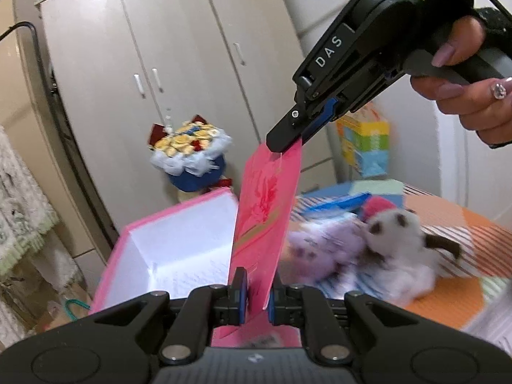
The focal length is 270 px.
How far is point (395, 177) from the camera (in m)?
0.901
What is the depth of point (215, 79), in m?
0.989
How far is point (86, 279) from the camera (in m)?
1.104
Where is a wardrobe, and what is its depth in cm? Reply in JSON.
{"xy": [137, 58], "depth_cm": 85.0}
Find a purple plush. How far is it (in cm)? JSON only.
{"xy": [320, 249], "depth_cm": 34.7}
